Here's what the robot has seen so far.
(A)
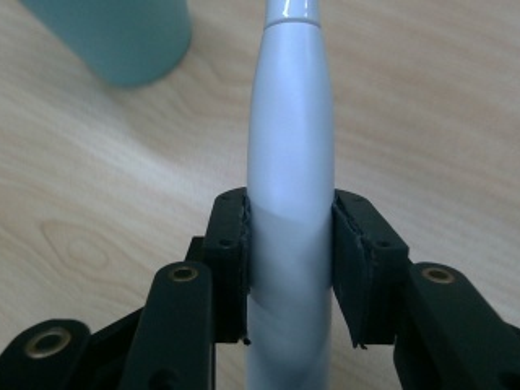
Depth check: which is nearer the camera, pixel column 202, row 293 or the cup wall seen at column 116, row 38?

pixel column 202, row 293

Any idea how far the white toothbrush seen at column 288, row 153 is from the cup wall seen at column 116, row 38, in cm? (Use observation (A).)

12.8

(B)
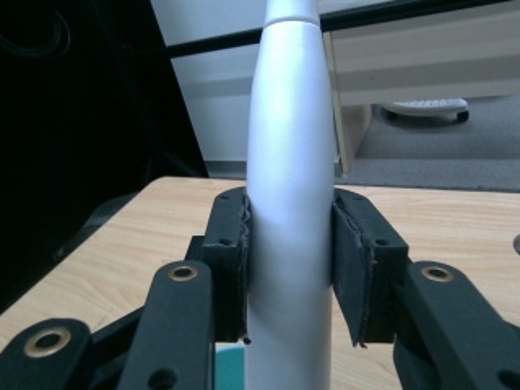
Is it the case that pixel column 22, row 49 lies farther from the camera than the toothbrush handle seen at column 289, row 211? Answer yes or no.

yes

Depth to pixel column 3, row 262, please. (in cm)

101.1

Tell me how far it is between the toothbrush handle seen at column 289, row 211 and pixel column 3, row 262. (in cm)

120.2

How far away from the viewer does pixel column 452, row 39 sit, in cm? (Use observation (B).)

112.9

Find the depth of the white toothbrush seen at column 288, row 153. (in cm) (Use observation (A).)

8.8

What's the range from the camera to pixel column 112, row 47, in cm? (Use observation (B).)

127.0

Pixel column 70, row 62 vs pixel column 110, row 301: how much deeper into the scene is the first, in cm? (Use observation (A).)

4.3

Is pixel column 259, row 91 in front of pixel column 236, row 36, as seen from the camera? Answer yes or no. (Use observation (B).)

yes

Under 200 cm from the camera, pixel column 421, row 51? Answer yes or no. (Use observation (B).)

yes

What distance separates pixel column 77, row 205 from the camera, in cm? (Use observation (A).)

19.0

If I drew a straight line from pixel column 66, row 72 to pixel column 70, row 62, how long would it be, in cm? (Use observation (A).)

0.7

